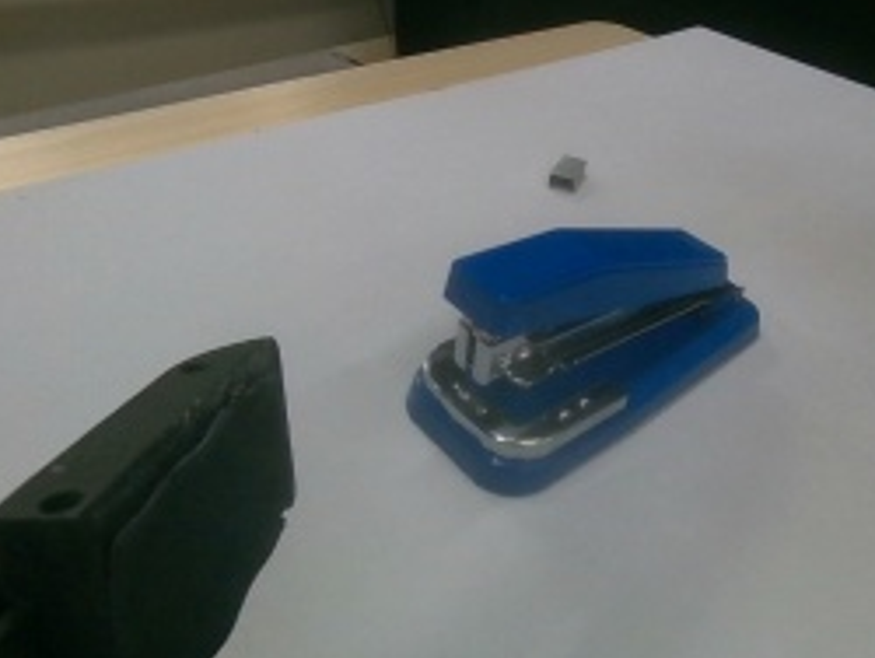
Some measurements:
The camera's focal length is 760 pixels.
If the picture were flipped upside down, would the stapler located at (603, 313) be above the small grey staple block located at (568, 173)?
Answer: Yes
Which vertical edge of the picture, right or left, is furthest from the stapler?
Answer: Left
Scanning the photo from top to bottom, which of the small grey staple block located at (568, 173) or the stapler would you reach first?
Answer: The small grey staple block
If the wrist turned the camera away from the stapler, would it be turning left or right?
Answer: Left
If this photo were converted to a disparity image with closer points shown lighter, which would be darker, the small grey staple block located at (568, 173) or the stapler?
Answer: The small grey staple block
